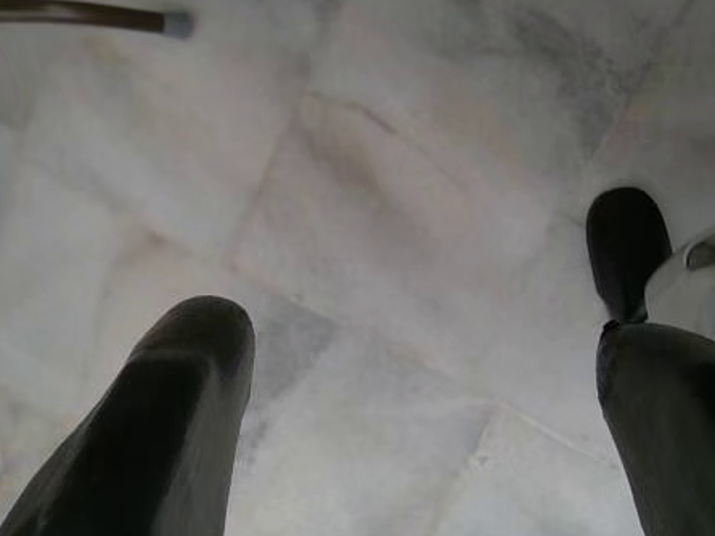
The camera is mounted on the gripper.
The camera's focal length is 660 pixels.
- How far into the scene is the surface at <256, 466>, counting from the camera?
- 71.5 cm, roughly.
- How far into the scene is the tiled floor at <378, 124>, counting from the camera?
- 65.1 cm, roughly.
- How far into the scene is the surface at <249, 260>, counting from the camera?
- 69.3 cm, roughly.
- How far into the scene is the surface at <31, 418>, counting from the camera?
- 79.2 cm, roughly.
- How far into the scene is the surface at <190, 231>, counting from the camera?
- 70.4 cm, roughly.
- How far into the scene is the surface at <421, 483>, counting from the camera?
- 67.7 cm, roughly.
